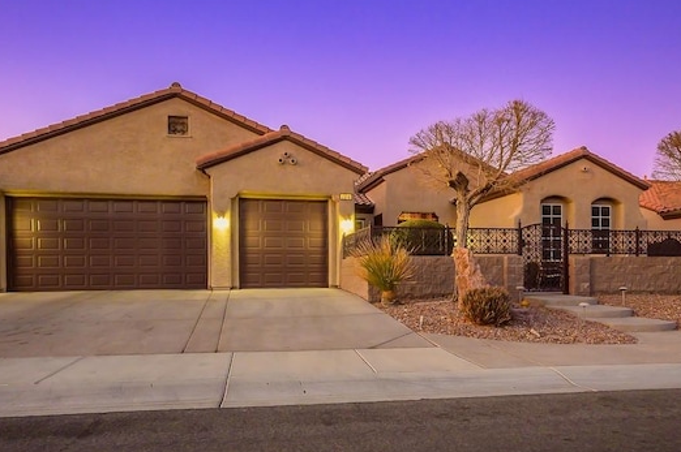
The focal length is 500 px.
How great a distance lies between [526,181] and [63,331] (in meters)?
13.6

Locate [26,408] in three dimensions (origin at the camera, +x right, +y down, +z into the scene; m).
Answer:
(-3.32, 1.93, 5.12)

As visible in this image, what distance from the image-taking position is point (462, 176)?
12.1m

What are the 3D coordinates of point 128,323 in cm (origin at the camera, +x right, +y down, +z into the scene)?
(-415, 192, 960)

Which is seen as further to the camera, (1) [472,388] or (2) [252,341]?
(2) [252,341]

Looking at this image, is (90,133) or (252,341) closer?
(252,341)

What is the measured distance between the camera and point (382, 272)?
1152 centimetres

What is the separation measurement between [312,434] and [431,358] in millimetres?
3290

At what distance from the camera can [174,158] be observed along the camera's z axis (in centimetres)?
1521

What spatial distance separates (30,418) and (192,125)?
39.4ft

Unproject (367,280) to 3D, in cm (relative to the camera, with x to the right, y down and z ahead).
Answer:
(63, 132, 1204)

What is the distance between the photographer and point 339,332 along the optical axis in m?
9.06

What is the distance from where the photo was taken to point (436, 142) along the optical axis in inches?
482

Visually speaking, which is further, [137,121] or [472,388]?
[137,121]

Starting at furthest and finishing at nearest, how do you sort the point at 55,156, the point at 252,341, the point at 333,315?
1. the point at 55,156
2. the point at 333,315
3. the point at 252,341

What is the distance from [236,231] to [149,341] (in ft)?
22.7

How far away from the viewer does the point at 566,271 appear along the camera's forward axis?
13640mm

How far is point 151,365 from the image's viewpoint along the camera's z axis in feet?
22.1

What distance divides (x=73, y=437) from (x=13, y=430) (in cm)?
67

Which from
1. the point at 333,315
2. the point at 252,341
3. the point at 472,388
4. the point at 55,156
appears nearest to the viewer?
the point at 472,388

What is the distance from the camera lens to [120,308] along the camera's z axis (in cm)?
1125

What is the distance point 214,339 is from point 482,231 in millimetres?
8247

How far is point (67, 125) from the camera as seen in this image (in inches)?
568
